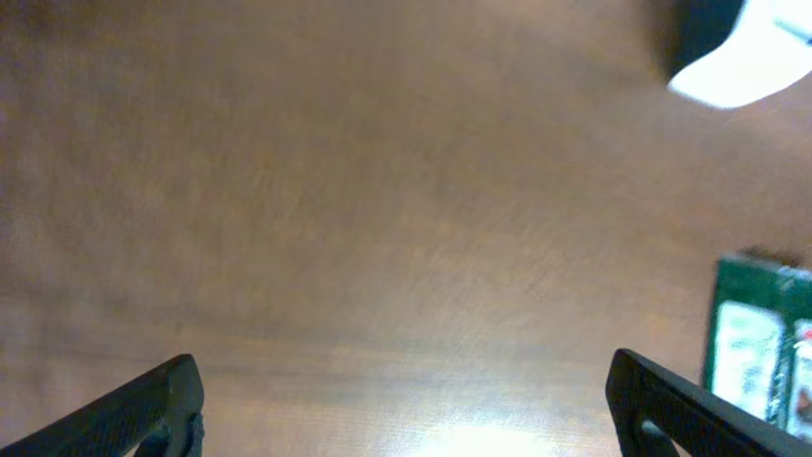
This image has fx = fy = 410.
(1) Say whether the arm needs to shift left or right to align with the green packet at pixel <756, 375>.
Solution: right
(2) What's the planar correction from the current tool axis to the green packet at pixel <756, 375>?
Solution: right 30 centimeters / down 19 centimeters
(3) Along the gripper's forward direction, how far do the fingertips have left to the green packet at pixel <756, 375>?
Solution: 19 centimeters
